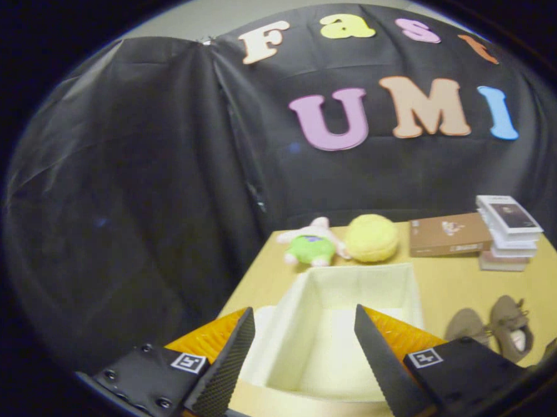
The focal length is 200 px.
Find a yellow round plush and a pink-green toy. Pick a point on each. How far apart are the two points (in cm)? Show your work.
Yellow round plush: at (372, 233), depth ≈ 55.9 cm
Pink-green toy: at (314, 243), depth ≈ 58.9 cm
Offset in the image plane ≈ 16.7 cm
Depth offset = 58.9 - 55.9 = 3.0 cm
Distance = sqrt(offset in the image plane^2 + depth offset^2) = sqrt(16.7^2 + 3.0^2) = 17.0 cm
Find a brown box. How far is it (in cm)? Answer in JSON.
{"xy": [450, 235], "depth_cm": 51.6}
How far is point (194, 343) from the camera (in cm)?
8.3
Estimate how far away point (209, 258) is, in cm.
75.0
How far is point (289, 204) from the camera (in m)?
1.063
